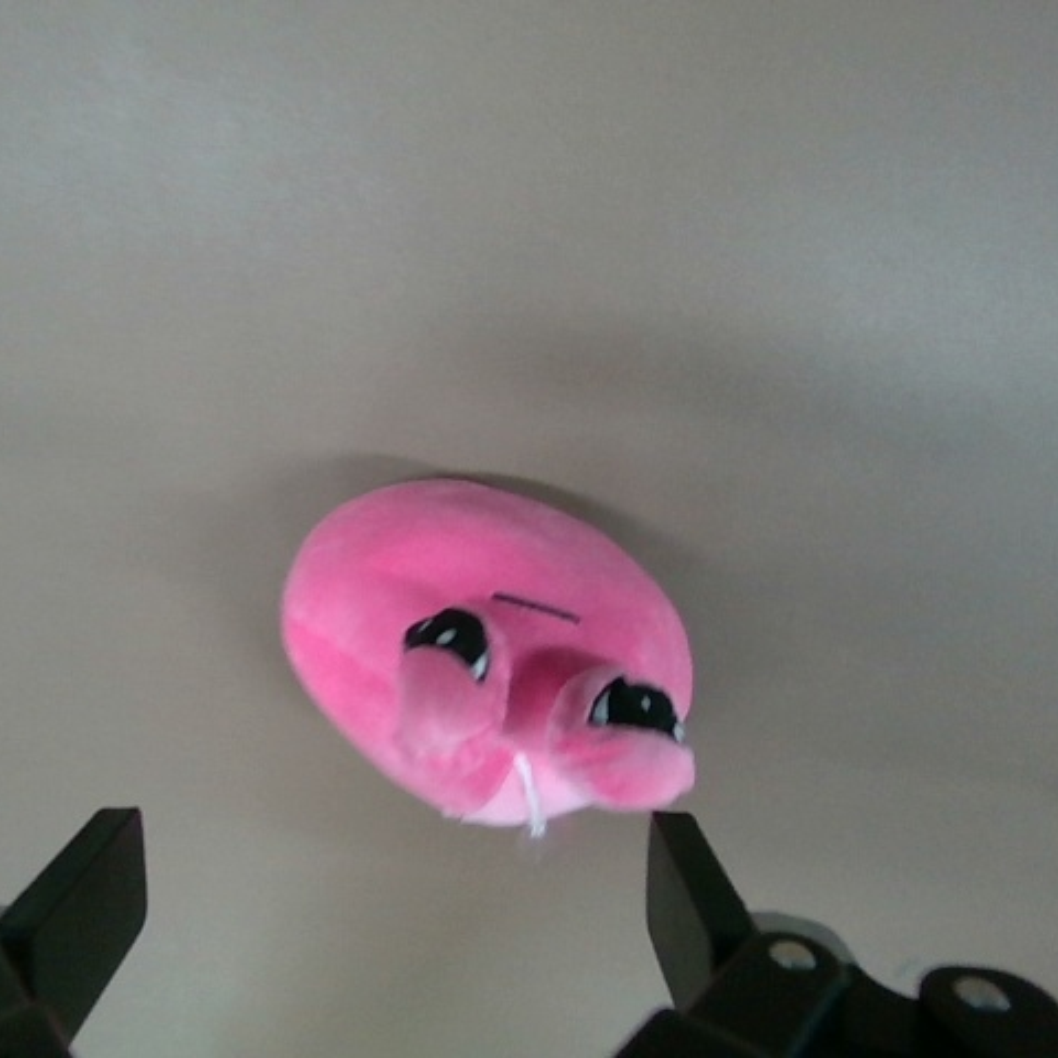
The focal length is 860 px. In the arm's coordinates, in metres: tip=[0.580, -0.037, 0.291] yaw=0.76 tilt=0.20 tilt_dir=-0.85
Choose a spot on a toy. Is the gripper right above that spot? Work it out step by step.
Toy: at (486, 649)
Where the gripper would land: (426, 564)
Error right in the image ≈ 0.022 m
Error up in the image ≈ -0.014 m
Image right, in the arm's axes = (cos(yaw), sin(yaw)) = (cos(0.76), sin(0.76)) = (0.725, 0.689)
Image up, in the arm's axes = (-sin(yaw), cos(yaw)) = (-0.689, 0.725)
Move = error right × image right + error up × image up = 0.022 × (0.725, 0.689) + (-0.014) × (-0.689, 0.725) = (0.026, 0.005) m
Goal = tip + move = (0.580, -0.037) + (0.026, 0.005) = (0.606, -0.032) m
Distance to move = √(0.026² + 0.005²) = 0.026 m
Lined up (within 0.02 m)? 0.026 ≥ 0.02, so no
